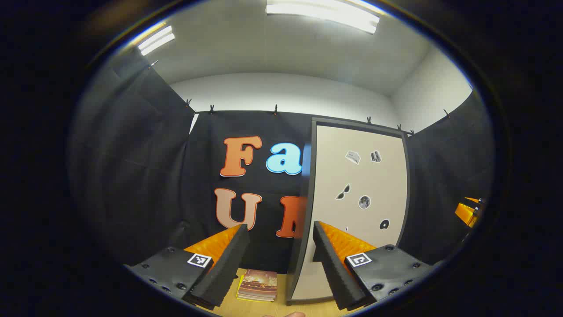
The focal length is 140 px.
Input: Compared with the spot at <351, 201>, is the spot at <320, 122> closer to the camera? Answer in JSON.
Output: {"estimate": false}
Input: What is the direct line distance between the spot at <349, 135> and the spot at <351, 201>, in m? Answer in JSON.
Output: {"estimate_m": 0.222}
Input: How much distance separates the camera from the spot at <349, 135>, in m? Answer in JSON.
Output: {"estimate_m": 0.389}
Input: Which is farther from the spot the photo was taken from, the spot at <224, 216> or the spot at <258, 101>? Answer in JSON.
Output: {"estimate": "spot at <258, 101>"}
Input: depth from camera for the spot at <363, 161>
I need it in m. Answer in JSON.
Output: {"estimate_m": 0.367}
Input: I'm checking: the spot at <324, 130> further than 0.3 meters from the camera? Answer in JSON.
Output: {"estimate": true}
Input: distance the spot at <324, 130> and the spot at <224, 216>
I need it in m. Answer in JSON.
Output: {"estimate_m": 0.778}
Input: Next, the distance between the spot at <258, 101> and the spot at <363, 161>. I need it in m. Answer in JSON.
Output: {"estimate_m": 1.813}
